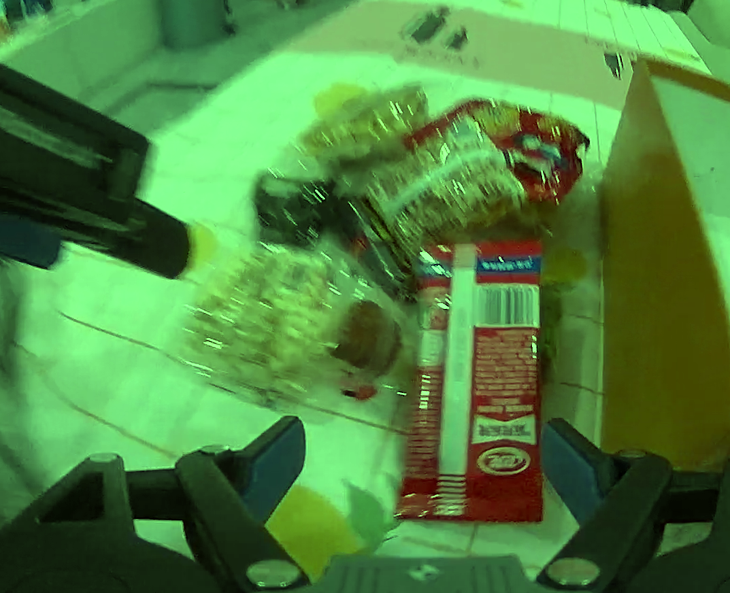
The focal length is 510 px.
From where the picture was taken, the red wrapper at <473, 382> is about 19.6 cm away.
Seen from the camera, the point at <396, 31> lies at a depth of 56.4 cm.
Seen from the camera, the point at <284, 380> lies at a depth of 21.6 cm.
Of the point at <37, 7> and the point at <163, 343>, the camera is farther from the point at <37, 7>.
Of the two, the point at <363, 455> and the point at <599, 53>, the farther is the point at <599, 53>.
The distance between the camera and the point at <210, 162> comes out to 35.9 cm.
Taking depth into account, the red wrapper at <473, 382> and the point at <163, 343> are 15.5 cm apart.
